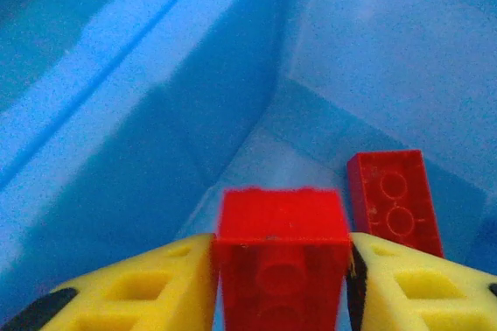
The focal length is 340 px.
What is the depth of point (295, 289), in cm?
8.1
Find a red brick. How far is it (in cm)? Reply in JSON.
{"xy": [280, 248], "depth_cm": 7.8}
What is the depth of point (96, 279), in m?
0.067
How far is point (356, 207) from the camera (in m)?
0.164
